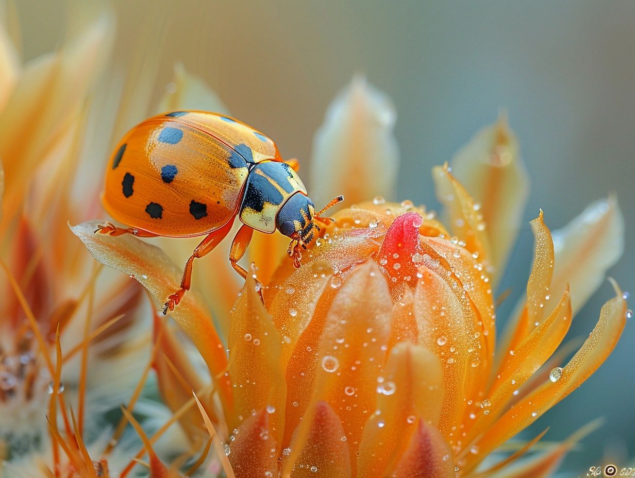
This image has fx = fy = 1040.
<question>What distance separates the translucent petal at (159,289) from the camera, in cm? A rough figure will do. Return JSON.</question>
<answer>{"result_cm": 3}</answer>
